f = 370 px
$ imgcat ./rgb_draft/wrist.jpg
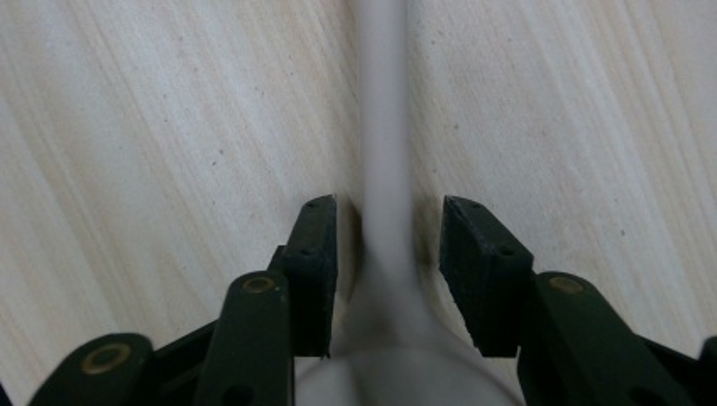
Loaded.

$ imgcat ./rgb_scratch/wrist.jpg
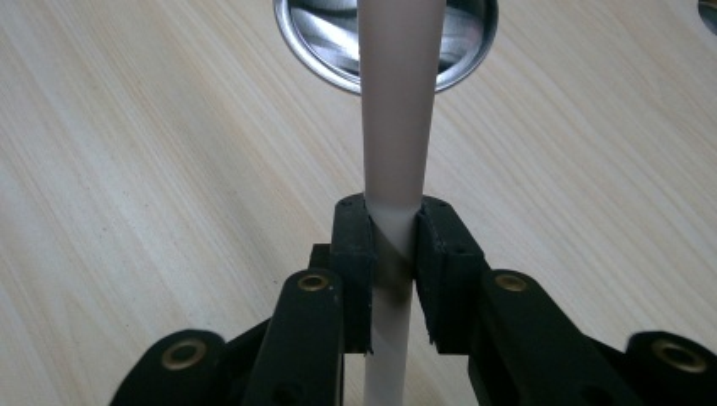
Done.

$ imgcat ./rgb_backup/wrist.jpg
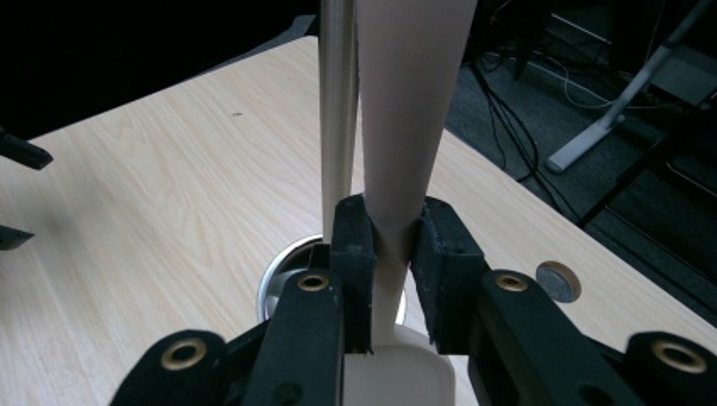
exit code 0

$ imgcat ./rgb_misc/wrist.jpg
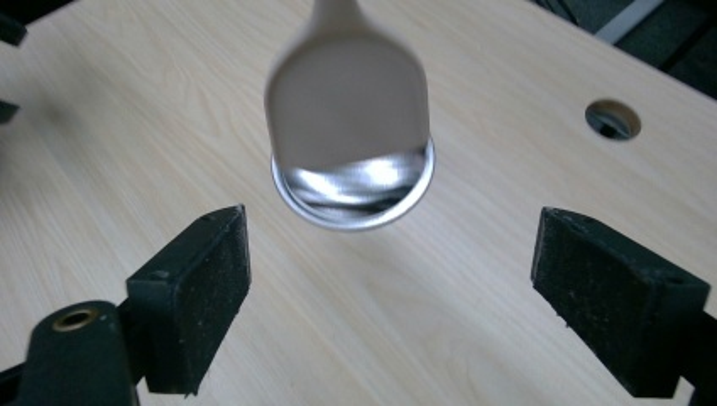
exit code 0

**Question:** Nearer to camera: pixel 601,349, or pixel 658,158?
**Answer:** Pixel 601,349

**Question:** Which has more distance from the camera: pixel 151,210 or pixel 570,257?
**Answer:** Pixel 151,210

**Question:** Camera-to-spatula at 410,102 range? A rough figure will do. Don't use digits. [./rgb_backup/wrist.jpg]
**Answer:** Six centimetres

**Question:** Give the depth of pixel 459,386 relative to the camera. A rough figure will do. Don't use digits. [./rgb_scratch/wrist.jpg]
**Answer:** Nineteen centimetres

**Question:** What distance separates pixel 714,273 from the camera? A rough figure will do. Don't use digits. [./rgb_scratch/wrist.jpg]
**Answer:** Twenty-one centimetres

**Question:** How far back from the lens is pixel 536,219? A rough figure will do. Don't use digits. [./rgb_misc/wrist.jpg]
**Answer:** Thirty centimetres

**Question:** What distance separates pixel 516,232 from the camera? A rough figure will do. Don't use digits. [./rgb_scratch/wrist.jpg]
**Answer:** Twenty-one centimetres

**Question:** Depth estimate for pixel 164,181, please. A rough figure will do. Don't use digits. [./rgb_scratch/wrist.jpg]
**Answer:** Twenty centimetres

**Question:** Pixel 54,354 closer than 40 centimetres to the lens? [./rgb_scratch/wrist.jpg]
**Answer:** Yes

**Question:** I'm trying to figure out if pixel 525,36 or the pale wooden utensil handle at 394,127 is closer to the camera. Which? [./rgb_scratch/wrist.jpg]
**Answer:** The pale wooden utensil handle at 394,127

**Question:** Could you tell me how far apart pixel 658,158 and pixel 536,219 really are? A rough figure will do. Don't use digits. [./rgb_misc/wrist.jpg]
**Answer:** Thirteen centimetres

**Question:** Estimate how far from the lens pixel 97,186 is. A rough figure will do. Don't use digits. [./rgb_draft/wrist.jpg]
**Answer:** Eleven centimetres

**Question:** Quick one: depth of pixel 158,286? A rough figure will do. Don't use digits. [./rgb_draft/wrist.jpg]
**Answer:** Twelve centimetres

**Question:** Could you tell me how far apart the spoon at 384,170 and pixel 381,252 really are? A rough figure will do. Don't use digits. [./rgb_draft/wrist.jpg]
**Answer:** Two centimetres

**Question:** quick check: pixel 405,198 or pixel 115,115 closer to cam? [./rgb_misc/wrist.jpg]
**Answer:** Pixel 405,198

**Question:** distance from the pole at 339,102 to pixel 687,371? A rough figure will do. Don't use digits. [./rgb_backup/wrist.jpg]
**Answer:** Fifteen centimetres

